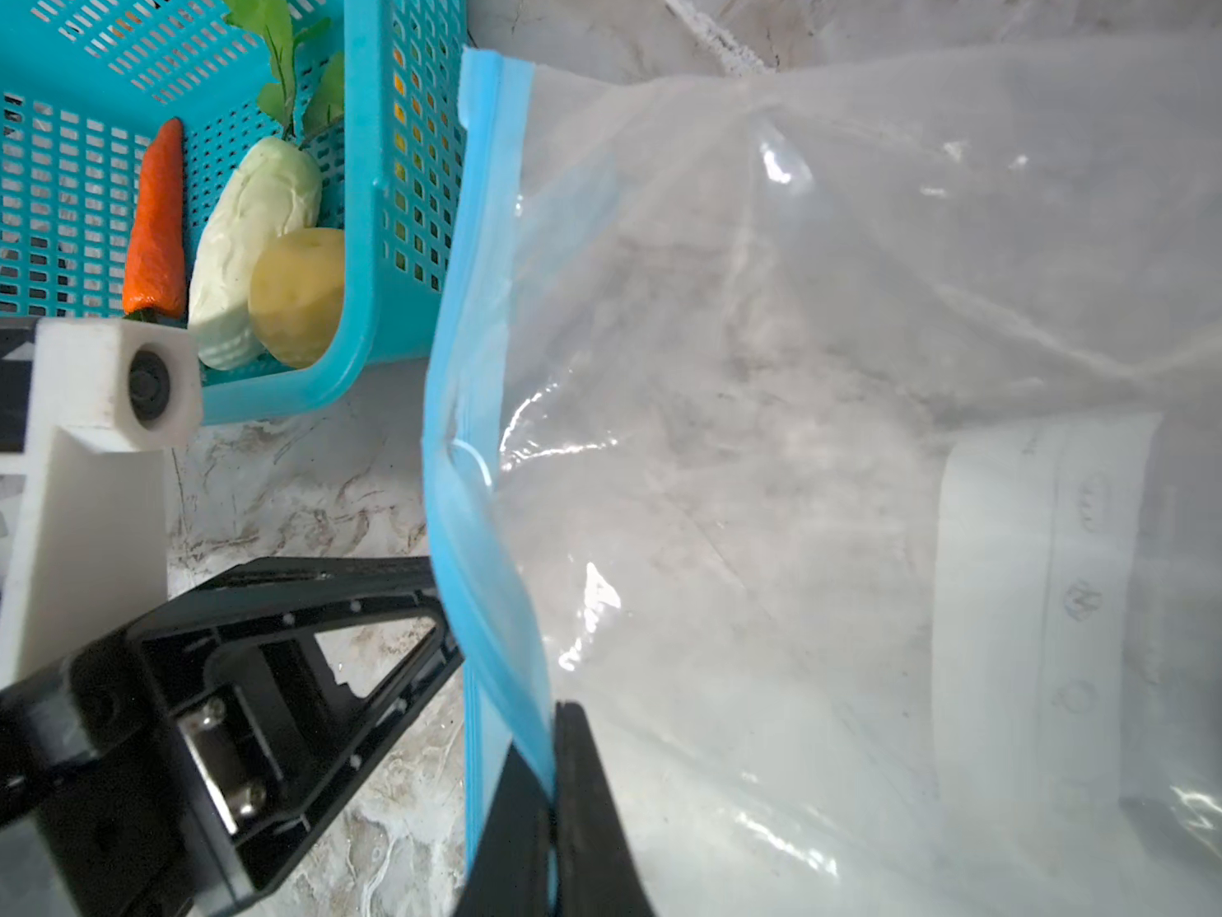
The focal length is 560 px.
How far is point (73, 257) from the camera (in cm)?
37.4
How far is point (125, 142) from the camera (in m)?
0.399
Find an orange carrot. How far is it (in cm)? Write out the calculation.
Location: (154, 263)
Opposite edges: (154, 310), (160, 129)
Apparent size = sqrt((160 - 154)^2 + (310 - 129)^2) = 181 px
Physical size ≈ 12.8 cm
Distance = focal length * physical size / apparent size = 560 * 12.8 / 181 = 39.6 cm
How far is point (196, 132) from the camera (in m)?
0.402
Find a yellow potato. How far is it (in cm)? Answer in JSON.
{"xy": [296, 280], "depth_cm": 25.8}
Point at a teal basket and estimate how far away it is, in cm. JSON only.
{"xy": [104, 46], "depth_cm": 35.4}
